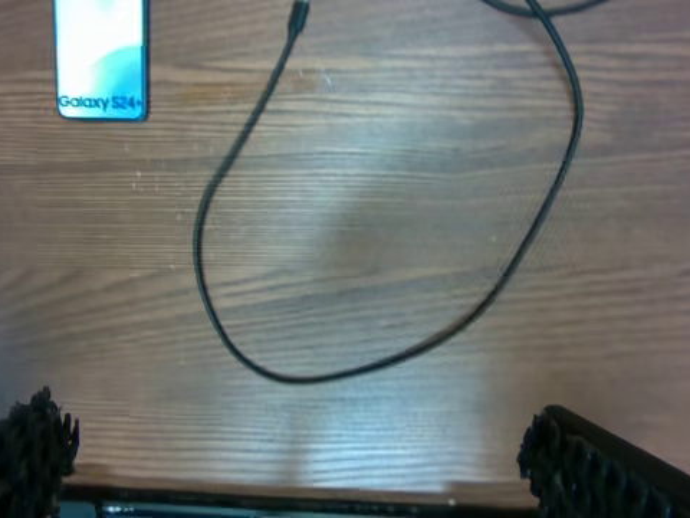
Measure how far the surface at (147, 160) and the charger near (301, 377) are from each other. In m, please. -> It comes to 0.219 m.
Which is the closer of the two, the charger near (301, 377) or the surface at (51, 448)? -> I'd say the surface at (51, 448).
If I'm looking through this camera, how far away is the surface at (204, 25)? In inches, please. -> Depth: 13.7 in.
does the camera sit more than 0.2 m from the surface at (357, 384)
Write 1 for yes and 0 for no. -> 1
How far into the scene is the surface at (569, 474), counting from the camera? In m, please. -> It's 0.087 m away.
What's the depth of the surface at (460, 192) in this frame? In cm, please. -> The depth is 36.1 cm.
